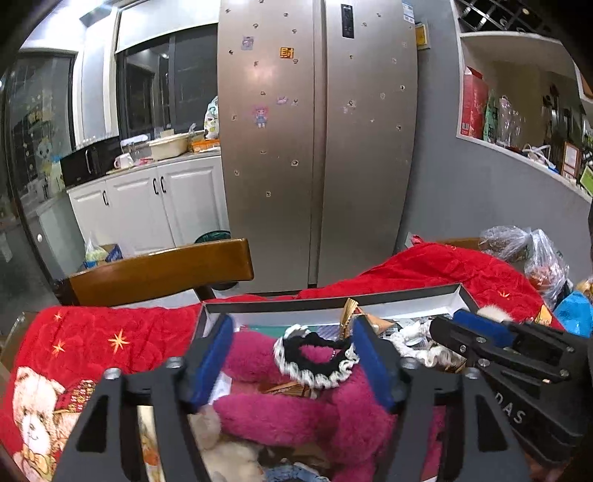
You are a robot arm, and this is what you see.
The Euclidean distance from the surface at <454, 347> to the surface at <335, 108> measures 0.959 m.
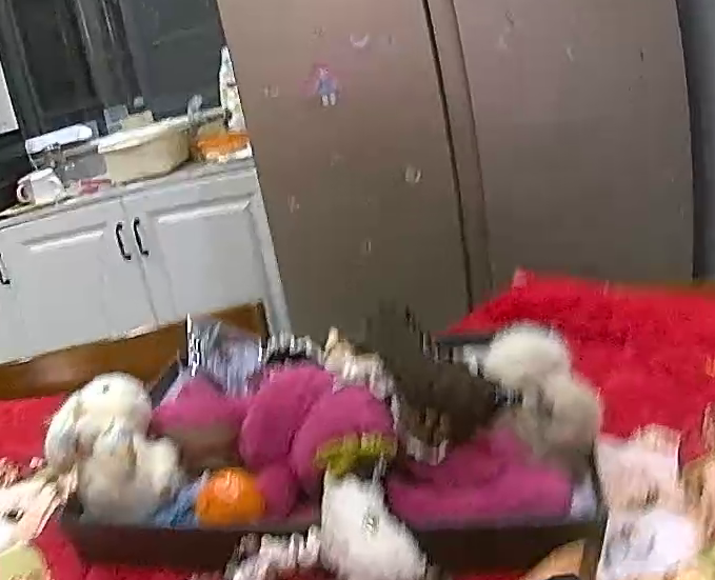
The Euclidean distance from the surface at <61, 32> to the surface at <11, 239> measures 0.842 m.
